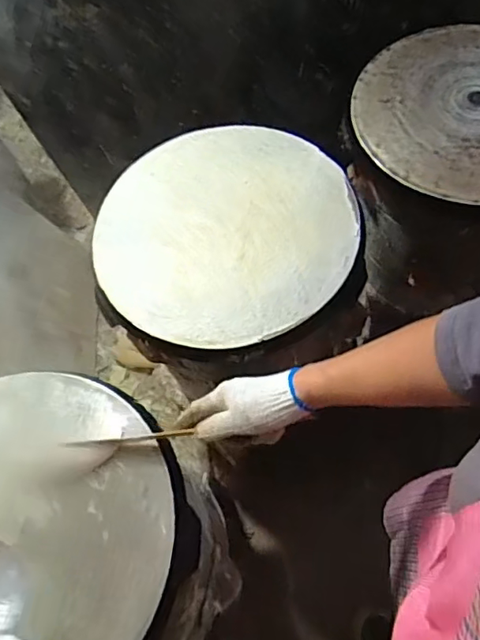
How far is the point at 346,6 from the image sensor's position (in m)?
1.214

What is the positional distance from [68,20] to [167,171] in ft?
1.695

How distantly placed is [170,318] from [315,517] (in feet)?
2.902

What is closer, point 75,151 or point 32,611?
point 32,611

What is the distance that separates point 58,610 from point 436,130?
2.596 ft

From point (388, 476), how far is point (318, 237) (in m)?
0.862

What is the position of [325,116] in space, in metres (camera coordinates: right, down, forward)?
(0.249, -0.590, 1.512)

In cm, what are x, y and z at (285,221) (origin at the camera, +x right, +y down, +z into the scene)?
(6.6, -14.2, 76.2)

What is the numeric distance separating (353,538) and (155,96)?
121.6 centimetres

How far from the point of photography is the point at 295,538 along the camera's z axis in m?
1.398

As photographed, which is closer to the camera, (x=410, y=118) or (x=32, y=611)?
(x=32, y=611)

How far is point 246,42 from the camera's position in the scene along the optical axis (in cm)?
124.3

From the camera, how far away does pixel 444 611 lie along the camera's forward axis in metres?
0.344

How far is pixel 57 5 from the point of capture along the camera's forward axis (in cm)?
106.0

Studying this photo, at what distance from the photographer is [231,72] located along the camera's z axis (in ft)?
4.319

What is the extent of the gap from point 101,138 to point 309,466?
1014mm

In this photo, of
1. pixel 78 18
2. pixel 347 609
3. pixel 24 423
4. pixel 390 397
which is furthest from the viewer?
pixel 347 609

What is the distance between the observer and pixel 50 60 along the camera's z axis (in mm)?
1176

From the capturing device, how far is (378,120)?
0.825 metres

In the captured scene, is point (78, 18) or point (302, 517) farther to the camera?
point (302, 517)

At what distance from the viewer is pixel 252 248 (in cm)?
74.9

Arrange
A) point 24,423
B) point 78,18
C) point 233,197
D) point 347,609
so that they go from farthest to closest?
point 347,609 → point 78,18 → point 233,197 → point 24,423

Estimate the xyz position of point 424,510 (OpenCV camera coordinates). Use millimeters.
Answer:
(224, 229, 655)
